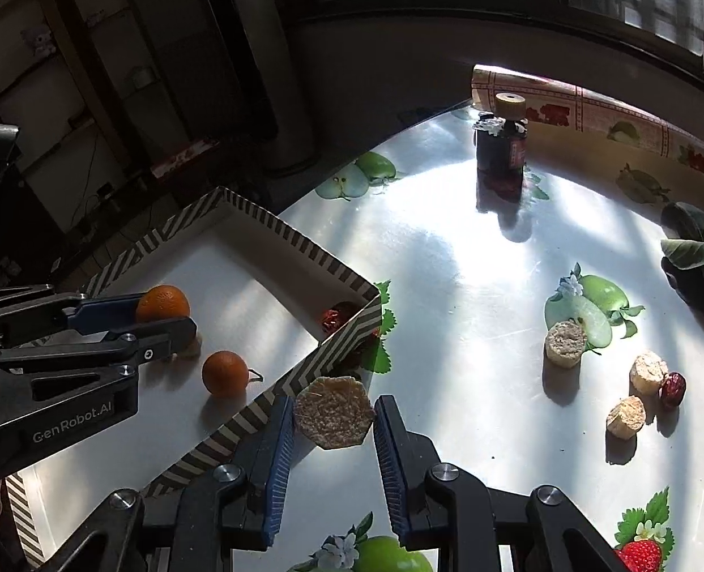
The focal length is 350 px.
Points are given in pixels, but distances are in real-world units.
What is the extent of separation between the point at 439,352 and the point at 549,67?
49.39 inches

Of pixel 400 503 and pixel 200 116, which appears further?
pixel 200 116

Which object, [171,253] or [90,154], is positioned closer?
[171,253]

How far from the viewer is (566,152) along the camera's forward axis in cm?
38.3

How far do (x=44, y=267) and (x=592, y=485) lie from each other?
208.8 centimetres

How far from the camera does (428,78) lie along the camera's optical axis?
1.33 metres

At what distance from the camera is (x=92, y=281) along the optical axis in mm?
273

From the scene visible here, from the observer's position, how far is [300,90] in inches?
68.58

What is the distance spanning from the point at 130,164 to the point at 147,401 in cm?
183.9

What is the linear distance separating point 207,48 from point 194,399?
6.151 feet

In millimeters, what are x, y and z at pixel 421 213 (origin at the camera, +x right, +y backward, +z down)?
(68, -331, -70)

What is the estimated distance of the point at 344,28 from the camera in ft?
4.43

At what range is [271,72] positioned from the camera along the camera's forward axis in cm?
152.6

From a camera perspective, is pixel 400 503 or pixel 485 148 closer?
pixel 400 503

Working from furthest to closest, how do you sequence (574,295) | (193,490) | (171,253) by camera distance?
(171,253)
(574,295)
(193,490)

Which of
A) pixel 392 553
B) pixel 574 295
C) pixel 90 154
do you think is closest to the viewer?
pixel 392 553

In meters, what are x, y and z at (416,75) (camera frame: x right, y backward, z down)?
(0.300, -1.352, -0.953)

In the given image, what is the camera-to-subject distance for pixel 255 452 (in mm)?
81

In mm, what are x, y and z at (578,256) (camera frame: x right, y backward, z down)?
(203, -266, -30)

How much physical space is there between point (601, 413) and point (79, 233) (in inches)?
78.64

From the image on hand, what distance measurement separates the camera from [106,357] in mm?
111

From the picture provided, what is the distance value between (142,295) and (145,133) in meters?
1.84

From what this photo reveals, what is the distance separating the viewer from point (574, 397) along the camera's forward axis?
189mm
